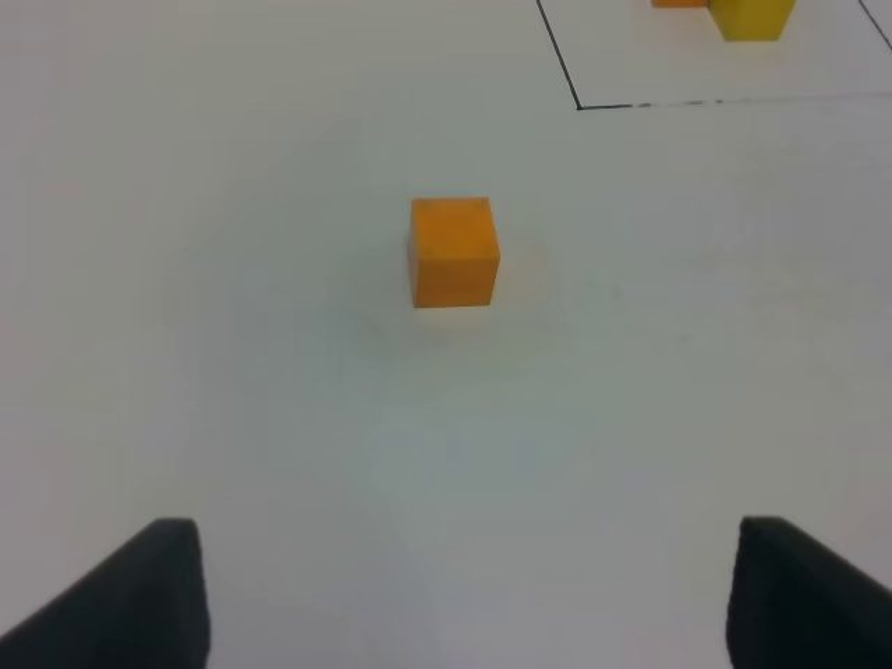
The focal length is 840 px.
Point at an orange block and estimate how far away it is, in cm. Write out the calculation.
Pixel: (453, 243)
Endpoints: (453, 200), (456, 306)
Size in pixels = sqrt((456 - 453)**2 + (306 - 200)**2) = 106 px
True size ~ 5.2 cm
Depth = focal length * true size / size in pixels = 840 * 5.2 / 106 = 41.2 cm
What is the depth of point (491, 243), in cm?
39.5
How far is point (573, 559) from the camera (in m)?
0.351
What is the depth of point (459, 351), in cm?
40.6
